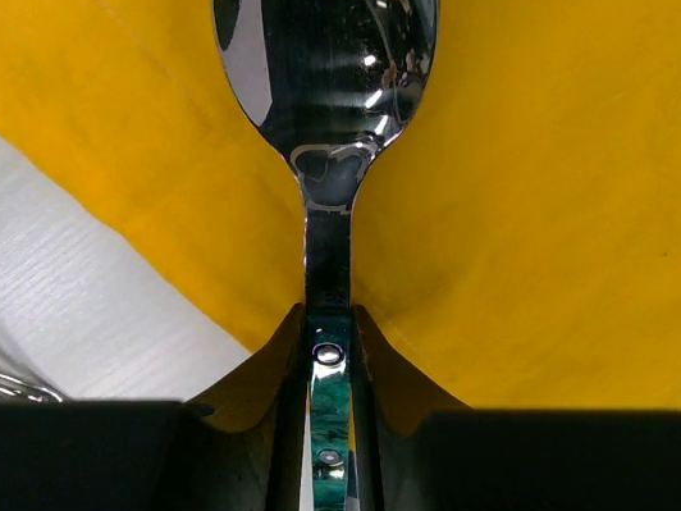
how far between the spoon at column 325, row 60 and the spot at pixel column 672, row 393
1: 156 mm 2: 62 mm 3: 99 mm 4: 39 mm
1
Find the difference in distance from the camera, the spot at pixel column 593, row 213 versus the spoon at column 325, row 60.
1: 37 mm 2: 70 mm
1
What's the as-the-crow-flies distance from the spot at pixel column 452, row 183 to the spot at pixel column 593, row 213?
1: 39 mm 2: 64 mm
1
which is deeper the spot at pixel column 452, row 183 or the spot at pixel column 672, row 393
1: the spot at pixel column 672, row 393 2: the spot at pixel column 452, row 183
1
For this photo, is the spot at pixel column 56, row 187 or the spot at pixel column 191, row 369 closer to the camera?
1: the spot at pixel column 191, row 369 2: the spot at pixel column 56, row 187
2
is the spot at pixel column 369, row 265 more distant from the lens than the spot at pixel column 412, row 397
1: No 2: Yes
2
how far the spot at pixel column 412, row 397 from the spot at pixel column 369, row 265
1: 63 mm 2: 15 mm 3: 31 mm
1
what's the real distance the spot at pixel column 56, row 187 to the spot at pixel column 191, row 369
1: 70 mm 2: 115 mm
1
